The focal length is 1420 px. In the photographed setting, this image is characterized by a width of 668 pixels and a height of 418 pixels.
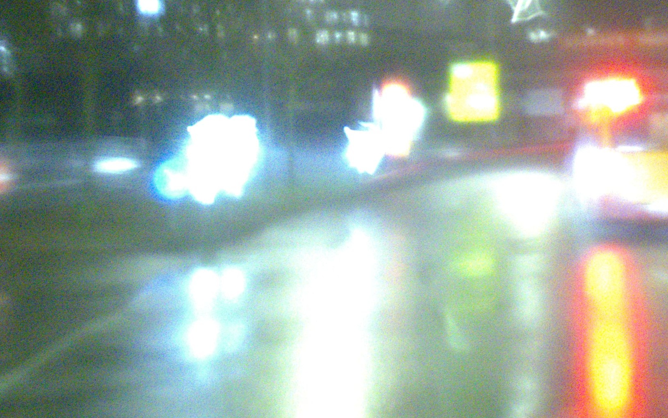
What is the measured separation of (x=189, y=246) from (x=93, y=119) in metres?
2.93

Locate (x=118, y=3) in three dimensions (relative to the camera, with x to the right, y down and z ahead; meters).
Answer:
(-3.93, -3.73, 25.82)

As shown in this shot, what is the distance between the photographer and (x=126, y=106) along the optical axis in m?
24.7

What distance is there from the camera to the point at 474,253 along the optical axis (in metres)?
77.0

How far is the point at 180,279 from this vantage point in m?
25.0

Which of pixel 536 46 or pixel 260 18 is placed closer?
pixel 260 18

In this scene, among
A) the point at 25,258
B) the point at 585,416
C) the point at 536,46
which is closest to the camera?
the point at 585,416

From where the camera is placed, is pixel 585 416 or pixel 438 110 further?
pixel 438 110

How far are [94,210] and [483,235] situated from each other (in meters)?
52.7

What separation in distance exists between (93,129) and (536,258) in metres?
53.2

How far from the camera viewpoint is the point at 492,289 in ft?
251

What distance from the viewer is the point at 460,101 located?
76.8 meters

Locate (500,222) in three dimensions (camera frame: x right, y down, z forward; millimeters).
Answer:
(9005, 702, 76475)

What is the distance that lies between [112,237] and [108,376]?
13380 mm

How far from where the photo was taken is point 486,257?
7673 centimetres

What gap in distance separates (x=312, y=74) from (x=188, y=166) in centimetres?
2432

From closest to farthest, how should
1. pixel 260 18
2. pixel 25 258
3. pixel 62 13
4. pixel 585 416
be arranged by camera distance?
pixel 585 416
pixel 62 13
pixel 25 258
pixel 260 18

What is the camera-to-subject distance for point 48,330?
12126 mm

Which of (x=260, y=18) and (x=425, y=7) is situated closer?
(x=260, y=18)

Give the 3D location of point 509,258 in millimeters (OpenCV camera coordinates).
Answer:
(9463, 2640, 76371)

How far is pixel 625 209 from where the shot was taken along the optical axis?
28.2 m

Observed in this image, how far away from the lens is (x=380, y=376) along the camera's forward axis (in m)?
10.1

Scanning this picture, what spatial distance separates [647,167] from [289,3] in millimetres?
12682
